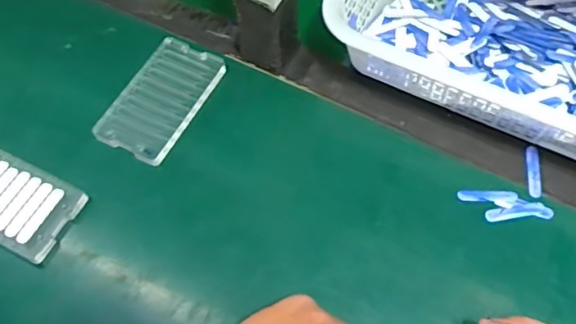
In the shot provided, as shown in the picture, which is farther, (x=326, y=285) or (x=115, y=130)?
(x=115, y=130)

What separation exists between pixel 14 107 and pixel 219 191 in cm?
22.7

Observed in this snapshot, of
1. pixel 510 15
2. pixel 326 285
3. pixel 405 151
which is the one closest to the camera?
pixel 326 285

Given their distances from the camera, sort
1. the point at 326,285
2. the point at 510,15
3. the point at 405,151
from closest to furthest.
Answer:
the point at 326,285 → the point at 405,151 → the point at 510,15

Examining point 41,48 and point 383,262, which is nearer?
point 383,262

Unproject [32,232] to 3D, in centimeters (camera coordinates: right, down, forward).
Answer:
(-20.7, 5.7, 47.5)

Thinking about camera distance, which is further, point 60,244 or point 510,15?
point 510,15

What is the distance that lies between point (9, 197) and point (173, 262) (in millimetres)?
150

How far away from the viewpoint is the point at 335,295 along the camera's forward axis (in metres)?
0.45

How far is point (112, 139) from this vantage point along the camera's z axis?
512 mm

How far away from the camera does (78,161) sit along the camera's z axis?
0.52 metres

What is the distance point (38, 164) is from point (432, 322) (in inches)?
14.36

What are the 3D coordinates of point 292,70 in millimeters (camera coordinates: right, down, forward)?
(5, -89, 547)

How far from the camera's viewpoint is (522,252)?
1.507 feet

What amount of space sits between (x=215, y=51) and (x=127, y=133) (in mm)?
119

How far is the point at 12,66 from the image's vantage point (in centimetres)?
58.3

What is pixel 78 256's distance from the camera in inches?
18.43

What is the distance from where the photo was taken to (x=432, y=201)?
48.2cm

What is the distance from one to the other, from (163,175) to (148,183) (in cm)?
1.4

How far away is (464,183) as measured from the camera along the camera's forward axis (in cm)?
48.9

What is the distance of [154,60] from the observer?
21.61 inches

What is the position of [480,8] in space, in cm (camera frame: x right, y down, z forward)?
(20.0, -15.9, 56.9)

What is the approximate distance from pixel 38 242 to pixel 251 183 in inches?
7.01
